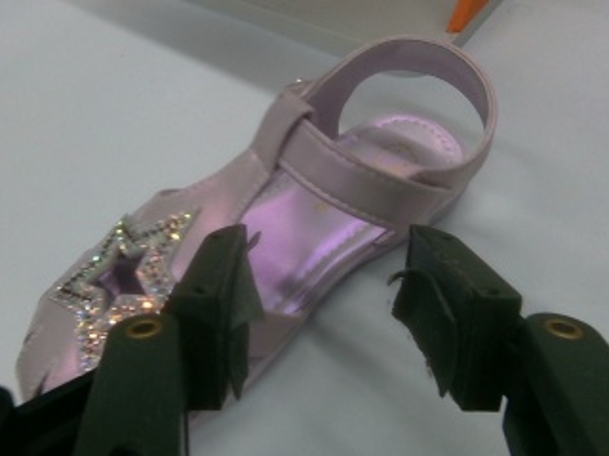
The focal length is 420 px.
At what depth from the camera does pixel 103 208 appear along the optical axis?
0.190 meters

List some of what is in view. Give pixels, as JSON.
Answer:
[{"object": "sandal", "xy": [333, 181]}]

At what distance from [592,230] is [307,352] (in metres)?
0.120

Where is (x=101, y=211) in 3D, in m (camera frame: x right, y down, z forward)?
(-0.095, -0.008, 0.189)

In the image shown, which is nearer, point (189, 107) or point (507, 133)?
point (507, 133)

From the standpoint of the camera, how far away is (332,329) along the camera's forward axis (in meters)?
0.153

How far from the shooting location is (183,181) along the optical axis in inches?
7.67

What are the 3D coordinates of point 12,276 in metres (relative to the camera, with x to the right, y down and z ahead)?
(-0.128, 0.021, 0.175)

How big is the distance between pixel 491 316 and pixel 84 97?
0.812 ft

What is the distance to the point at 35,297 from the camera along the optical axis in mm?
168

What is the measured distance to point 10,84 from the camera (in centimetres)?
25.0

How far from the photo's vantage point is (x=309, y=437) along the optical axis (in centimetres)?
13.4

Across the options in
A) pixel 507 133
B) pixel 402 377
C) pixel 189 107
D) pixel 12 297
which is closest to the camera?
pixel 402 377

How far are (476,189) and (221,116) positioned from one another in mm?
130

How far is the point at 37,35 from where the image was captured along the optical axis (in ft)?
0.918

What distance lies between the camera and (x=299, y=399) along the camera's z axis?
14.1 centimetres

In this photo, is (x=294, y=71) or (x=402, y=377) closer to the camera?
(x=402, y=377)

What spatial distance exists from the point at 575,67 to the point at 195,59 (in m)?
0.207
